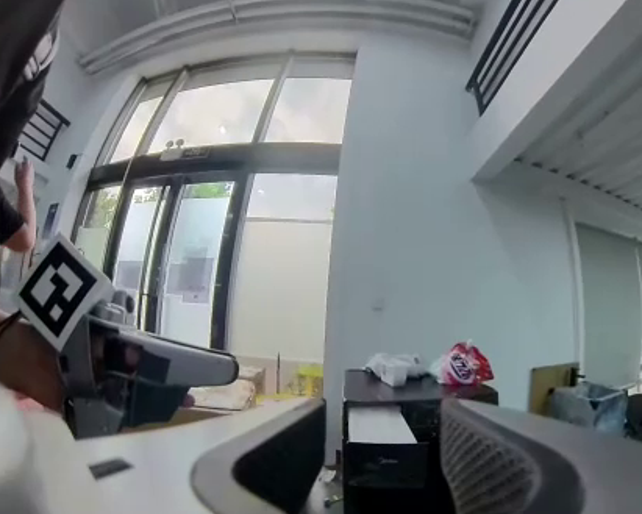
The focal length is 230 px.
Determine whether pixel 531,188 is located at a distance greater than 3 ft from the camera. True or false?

true

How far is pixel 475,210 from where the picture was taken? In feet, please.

5.7

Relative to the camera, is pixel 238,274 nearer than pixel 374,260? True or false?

false

